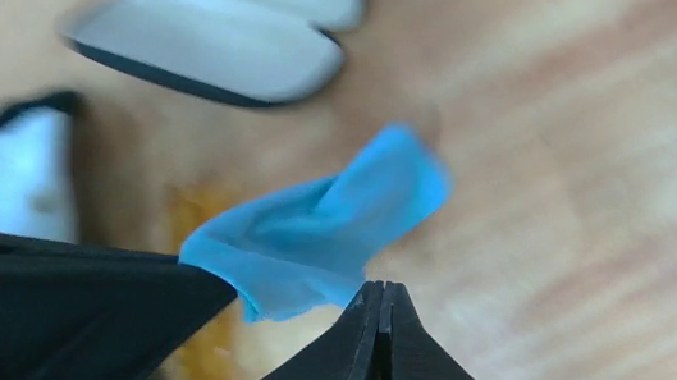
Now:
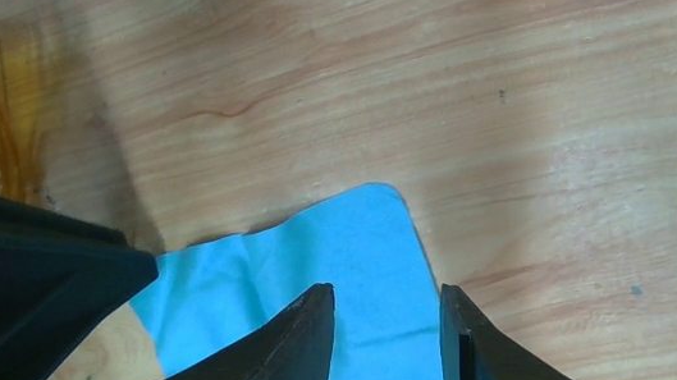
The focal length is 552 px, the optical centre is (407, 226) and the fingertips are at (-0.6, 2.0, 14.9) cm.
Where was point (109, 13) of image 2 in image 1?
[269, 155]
